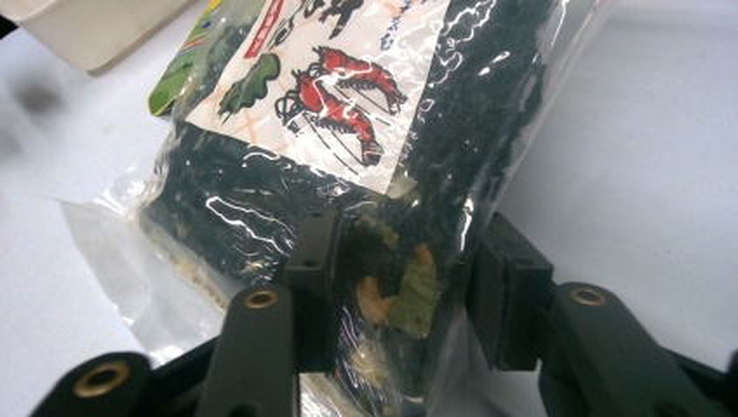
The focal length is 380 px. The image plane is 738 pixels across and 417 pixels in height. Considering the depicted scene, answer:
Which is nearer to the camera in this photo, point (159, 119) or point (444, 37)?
point (444, 37)

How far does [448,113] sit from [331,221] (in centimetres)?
3.6

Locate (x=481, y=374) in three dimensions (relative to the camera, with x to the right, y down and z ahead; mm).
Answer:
(28, 42, 95)

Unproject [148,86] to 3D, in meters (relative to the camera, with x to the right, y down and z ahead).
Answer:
(-0.153, -0.085, 0.261)

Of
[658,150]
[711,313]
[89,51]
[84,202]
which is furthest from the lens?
[89,51]

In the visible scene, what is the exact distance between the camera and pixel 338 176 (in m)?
0.098

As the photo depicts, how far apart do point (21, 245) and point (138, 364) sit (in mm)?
219

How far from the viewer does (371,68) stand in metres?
0.102

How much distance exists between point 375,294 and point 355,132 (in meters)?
0.042

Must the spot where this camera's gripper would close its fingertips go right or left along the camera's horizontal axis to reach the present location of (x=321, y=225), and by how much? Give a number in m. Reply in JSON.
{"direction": "left", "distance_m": 0.019}

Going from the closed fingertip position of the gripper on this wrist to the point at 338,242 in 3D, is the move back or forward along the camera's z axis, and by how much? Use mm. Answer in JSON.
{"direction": "back", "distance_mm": 31}

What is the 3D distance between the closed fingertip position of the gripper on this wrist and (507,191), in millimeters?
43

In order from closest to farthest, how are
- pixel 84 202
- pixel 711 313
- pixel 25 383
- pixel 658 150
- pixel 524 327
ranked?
pixel 524 327 < pixel 711 313 < pixel 658 150 < pixel 25 383 < pixel 84 202

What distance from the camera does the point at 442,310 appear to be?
0.078m

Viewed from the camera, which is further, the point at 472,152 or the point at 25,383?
the point at 25,383

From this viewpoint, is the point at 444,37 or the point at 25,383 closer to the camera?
the point at 444,37

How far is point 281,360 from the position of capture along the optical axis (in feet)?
0.170

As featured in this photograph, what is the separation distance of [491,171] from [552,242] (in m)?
0.050

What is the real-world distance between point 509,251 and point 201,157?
0.378ft

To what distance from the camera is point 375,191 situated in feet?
0.299

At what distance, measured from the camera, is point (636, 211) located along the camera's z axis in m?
0.111

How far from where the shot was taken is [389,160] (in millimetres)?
92

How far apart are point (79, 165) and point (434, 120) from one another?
0.244 m

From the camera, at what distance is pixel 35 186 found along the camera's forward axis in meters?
0.238

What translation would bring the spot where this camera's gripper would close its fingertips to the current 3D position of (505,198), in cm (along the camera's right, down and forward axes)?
(3.7, -1.0, 1.5)

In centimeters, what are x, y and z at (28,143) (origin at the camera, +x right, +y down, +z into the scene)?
(-24.8, -4.7, 27.4)

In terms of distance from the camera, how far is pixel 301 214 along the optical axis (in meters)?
0.100
